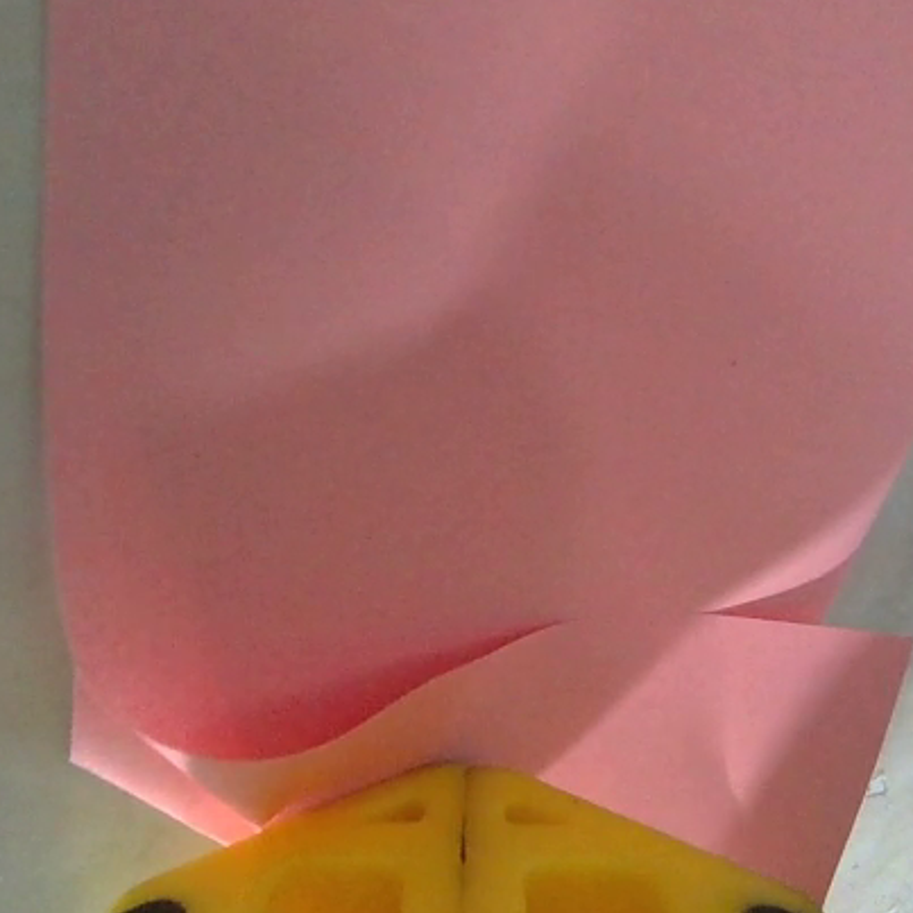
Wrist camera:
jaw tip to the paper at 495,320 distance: 5.4 cm.
